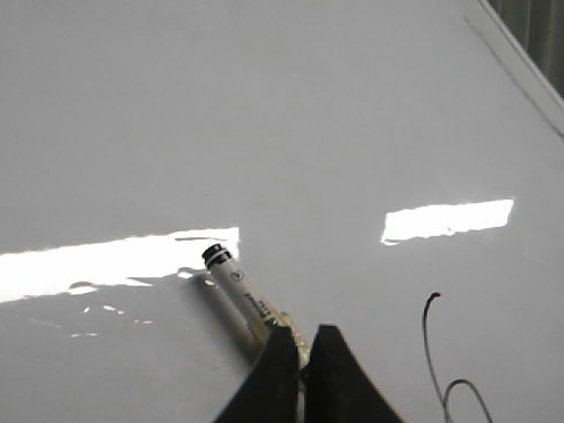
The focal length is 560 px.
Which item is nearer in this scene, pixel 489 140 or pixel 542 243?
pixel 542 243

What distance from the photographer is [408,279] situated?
0.382 m

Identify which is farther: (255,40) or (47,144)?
(255,40)

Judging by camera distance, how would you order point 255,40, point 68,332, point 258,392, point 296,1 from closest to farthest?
point 258,392 < point 68,332 < point 255,40 < point 296,1

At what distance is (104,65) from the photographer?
1.216 feet

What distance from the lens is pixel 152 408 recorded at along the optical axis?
265 mm

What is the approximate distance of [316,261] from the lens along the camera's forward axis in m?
0.357

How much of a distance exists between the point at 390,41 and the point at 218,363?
15.83 inches

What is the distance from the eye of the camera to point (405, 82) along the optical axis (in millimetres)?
537

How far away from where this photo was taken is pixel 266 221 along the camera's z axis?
14.12 inches

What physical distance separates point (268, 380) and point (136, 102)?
12.10 inches

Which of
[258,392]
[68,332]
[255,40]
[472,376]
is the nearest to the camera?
[258,392]

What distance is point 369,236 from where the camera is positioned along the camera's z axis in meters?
0.392

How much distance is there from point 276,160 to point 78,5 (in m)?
0.169

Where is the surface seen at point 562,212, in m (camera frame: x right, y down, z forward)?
(0.269, 0.001, 0.532)

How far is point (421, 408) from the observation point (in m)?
0.323

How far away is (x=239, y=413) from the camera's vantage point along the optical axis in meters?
0.081

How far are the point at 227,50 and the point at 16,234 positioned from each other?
0.224 m

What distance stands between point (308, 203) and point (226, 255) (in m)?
0.099

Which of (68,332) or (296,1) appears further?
(296,1)

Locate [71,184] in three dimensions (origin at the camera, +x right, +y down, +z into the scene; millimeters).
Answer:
(-114, -15, 312)

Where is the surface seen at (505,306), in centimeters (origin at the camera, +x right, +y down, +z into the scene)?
(16.3, 6.9, 40.5)

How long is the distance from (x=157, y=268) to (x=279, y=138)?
0.148 m
